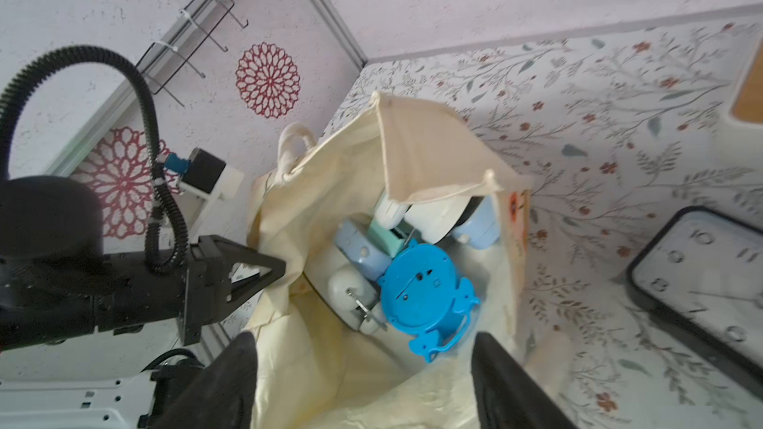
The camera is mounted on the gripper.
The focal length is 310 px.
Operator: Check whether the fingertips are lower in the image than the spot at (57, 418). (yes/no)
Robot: No
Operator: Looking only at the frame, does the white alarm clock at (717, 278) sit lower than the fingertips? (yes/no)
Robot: No
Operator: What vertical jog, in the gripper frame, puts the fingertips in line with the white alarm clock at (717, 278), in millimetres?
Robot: 94 down
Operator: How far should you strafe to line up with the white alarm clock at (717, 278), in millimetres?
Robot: 288 to the right
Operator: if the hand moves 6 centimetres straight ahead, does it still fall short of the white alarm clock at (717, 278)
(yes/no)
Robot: Yes
